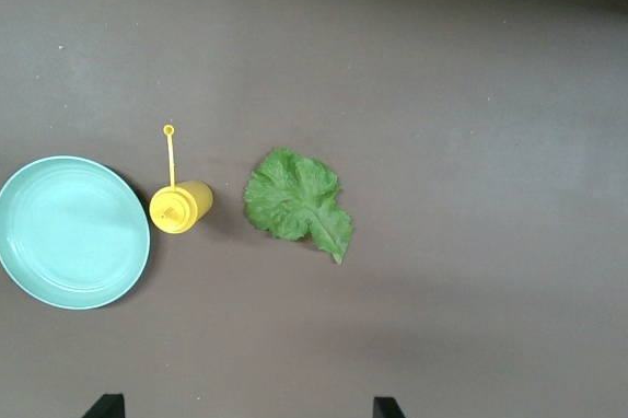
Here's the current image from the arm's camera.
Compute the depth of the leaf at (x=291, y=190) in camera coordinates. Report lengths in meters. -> Depth: 0.532 meters.
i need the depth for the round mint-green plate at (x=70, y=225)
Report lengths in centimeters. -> Roughly 55.2 centimeters from the viewpoint.
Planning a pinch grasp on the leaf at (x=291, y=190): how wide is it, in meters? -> I'd estimate 0.140 meters.
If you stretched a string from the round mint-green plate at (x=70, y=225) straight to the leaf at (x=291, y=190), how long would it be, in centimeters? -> Roughly 29.3 centimeters.
